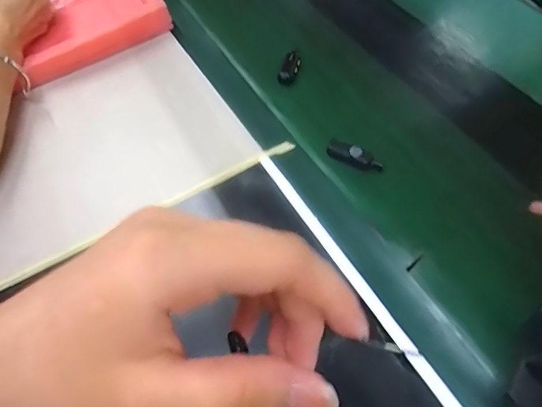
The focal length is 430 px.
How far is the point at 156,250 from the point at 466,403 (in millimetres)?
278

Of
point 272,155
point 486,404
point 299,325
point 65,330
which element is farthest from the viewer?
point 272,155

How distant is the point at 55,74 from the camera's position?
52.6cm

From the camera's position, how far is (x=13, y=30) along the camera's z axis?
1.585 ft

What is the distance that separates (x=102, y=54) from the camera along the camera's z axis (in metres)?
0.536

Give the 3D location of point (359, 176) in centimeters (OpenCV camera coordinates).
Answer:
(8.8, -2.7, 42.5)

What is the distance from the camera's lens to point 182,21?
580 mm

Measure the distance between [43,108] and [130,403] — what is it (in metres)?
0.476

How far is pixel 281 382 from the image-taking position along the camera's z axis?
4.64 inches

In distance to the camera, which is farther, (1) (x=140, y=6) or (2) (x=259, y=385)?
(1) (x=140, y=6)

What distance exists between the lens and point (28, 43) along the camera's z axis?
1.716 ft

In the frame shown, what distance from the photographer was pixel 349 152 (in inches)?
16.45

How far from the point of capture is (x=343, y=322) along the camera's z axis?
0.129m

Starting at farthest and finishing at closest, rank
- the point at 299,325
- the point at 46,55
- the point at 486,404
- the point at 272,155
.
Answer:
the point at 46,55, the point at 272,155, the point at 486,404, the point at 299,325

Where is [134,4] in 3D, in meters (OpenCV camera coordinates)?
(-0.181, -0.264, 0.569)

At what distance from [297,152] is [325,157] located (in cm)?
2.9

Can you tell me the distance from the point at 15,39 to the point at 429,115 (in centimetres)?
47.6

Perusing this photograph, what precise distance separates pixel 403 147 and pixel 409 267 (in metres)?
0.142

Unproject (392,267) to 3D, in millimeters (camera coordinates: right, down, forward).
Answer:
(102, 53, 357)

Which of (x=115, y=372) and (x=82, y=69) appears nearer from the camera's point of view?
(x=115, y=372)

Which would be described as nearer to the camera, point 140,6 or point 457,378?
point 457,378

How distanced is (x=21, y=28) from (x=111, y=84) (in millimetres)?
118

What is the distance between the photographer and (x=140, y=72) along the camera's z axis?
53.9cm
